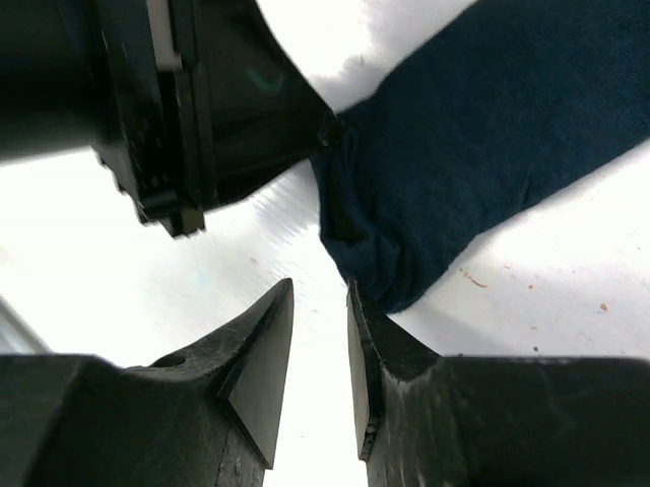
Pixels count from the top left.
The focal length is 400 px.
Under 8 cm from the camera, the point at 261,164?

no

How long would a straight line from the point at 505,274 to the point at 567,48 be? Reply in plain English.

Straight line: 9.1 cm.

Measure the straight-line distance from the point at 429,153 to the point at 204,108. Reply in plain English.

9.7 cm or so.

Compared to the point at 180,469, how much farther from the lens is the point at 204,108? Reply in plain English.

The point at 204,108 sits 6.0 cm further back.

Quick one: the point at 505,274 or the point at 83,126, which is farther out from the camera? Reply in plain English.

The point at 505,274, I'd say.

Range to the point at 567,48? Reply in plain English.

It's roughly 14.7 cm from the lens.

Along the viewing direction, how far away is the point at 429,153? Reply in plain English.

17.2 cm, roughly.

